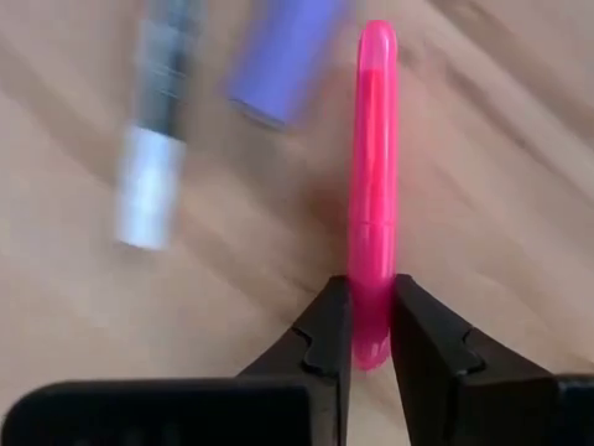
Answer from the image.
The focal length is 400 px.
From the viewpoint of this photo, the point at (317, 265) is 4 in away.
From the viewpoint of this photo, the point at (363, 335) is 4 in away.
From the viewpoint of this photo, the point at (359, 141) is 4 in away.
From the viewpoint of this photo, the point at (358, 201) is 4 in away.
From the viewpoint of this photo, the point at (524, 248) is 4 in away.
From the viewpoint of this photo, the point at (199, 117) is 4 in away.
